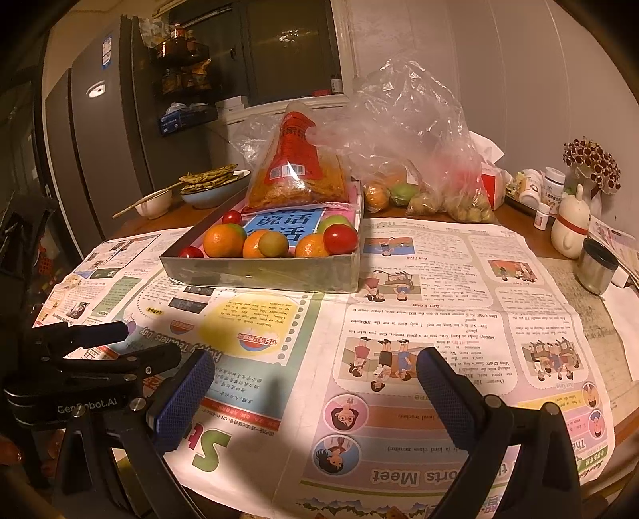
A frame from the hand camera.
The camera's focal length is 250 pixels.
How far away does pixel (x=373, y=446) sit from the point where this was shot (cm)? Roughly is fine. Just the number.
11

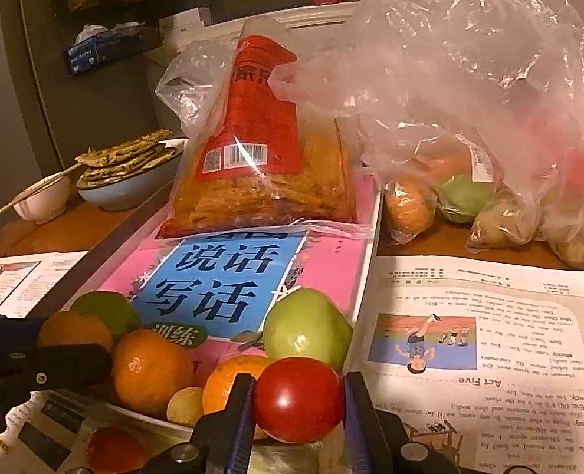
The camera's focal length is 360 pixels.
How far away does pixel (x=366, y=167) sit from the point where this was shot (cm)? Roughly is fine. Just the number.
31

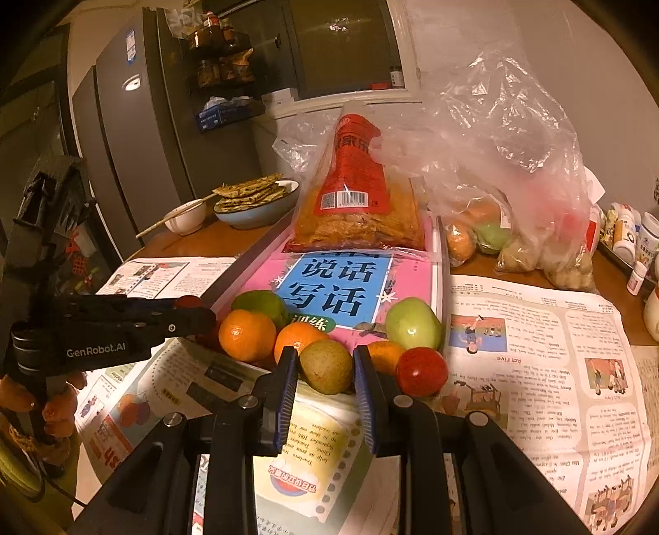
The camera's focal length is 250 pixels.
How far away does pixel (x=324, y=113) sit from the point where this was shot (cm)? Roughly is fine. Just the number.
108

